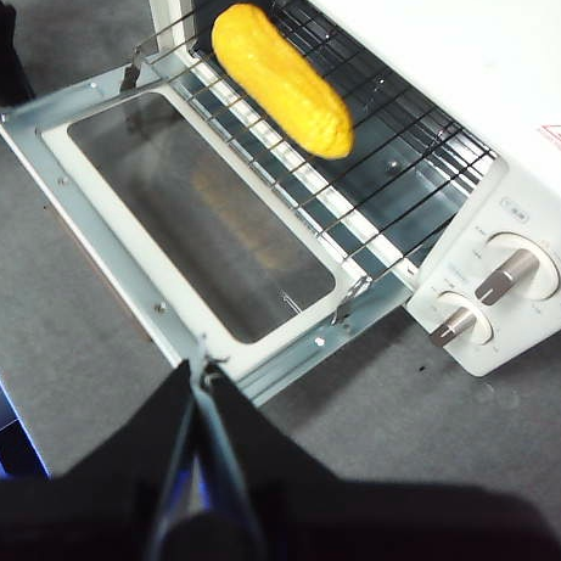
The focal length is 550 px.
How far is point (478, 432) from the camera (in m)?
0.37
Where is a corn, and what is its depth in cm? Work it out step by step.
Pixel: (281, 79)
Opposite edges: (260, 106), (308, 62)
Span in the image = sqrt((308 - 260)^2 + (106 - 62)^2) = 65 px
Real span: about 4.1 cm
Depth = focal length * real span / span in the image = 550 * 4.1 / 65 = 34.7 cm
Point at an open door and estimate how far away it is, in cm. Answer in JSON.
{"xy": [105, 239], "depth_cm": 34.6}
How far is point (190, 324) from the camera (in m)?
0.33
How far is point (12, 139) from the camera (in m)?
0.38
